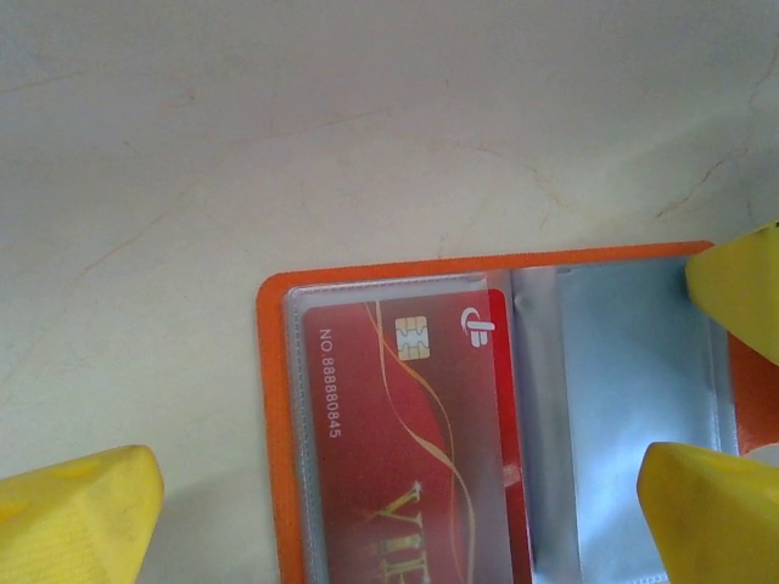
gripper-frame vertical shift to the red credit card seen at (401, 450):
0.9in down.
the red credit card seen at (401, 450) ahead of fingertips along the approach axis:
1.1in.
